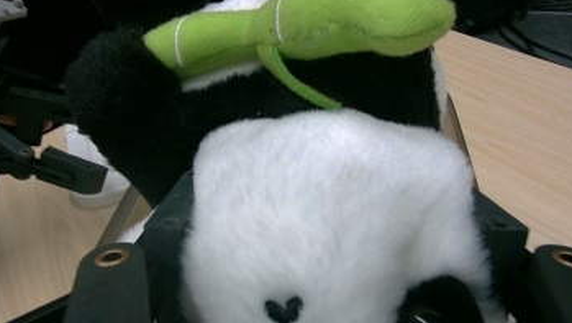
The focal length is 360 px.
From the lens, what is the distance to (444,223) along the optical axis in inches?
2.78

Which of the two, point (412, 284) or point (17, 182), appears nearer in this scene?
point (412, 284)

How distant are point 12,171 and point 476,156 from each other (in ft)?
1.203

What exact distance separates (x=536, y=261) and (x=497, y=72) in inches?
16.84

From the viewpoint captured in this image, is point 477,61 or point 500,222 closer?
point 500,222

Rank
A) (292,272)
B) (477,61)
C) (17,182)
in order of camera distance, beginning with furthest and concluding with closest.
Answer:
(477,61) > (17,182) > (292,272)

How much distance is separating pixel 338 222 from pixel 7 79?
29.3 cm

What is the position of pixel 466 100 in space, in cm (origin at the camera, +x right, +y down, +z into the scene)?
(19.8, -6.7, 39.1)

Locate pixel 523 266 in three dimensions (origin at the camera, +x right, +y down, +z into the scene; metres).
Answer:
(0.048, 0.021, 0.071)

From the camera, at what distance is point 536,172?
315 mm

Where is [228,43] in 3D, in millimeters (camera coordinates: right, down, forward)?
(-13, -27, 81)

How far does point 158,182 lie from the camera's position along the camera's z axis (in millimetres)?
100

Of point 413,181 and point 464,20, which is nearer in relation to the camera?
point 413,181

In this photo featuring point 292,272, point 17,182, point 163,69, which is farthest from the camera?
point 17,182

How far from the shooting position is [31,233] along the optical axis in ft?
1.080

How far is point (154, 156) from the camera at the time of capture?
9.5cm

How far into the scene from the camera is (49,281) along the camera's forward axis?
0.960ft

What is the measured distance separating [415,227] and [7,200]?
1.411ft

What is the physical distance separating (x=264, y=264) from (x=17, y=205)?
398mm

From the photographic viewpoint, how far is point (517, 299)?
0.067 meters

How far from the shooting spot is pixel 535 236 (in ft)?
0.900

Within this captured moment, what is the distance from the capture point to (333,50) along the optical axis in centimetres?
7.0

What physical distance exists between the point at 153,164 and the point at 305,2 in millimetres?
58
